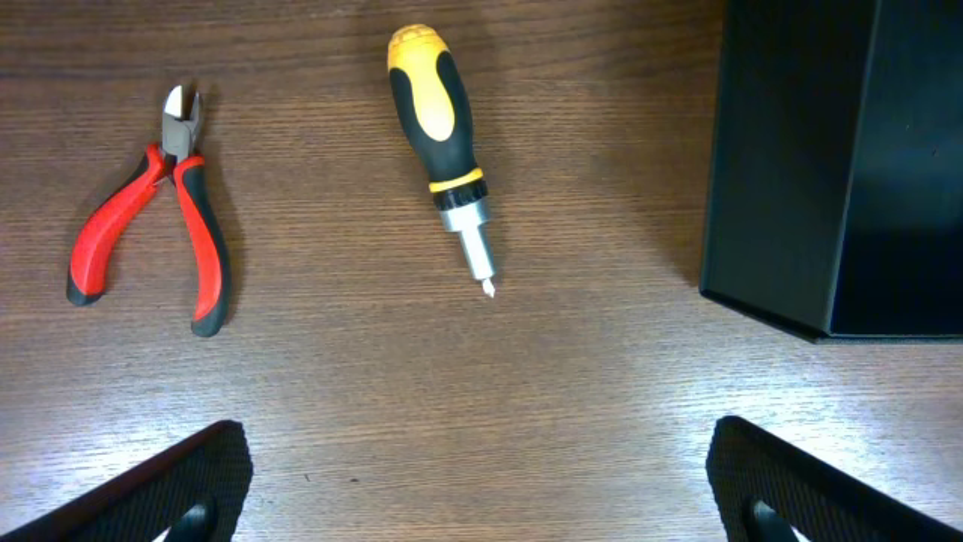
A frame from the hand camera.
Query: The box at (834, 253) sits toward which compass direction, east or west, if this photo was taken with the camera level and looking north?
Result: east
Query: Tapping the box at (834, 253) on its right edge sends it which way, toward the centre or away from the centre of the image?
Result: toward the centre
